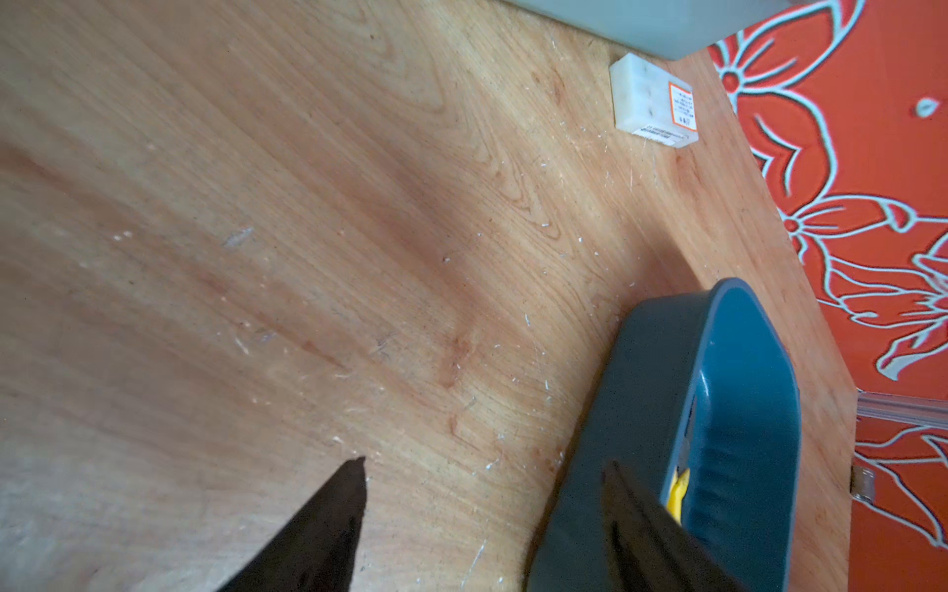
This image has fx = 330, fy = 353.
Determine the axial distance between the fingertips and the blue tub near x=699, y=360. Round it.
The blue tub near x=699, y=360: 3 inches.

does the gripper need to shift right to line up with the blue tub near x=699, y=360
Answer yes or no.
yes

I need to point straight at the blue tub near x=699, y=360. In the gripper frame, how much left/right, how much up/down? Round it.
The gripper should go 5 inches right and 1 inch down.

